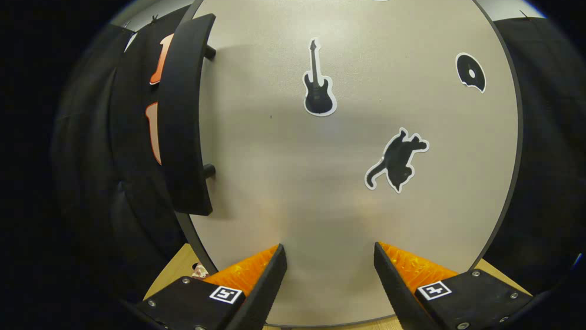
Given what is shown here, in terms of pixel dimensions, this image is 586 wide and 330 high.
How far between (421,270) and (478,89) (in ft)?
0.61

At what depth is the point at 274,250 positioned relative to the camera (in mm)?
140

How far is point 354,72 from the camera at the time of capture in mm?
110

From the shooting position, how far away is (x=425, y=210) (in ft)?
0.44

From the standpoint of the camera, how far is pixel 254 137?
0.422ft

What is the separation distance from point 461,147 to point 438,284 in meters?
0.13

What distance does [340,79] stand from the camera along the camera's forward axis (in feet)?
0.37

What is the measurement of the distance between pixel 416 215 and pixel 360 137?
97 millimetres

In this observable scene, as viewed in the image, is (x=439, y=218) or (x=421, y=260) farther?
(x=439, y=218)

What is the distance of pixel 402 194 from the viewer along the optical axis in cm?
13.1

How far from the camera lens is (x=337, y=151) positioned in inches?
4.97

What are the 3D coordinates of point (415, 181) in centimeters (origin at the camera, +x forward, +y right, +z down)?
(12.7, 9.7, 1.6)

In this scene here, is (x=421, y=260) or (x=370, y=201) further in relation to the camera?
(x=370, y=201)

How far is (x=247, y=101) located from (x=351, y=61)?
79mm

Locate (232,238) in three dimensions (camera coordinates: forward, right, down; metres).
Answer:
(0.156, -0.058, 0.075)

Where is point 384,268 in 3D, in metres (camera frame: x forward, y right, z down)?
(0.102, 0.060, 0.084)

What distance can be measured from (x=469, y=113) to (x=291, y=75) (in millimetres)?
159

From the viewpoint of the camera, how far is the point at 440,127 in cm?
11.4

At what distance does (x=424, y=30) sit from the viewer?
3.55 inches

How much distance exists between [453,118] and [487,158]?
0.07m
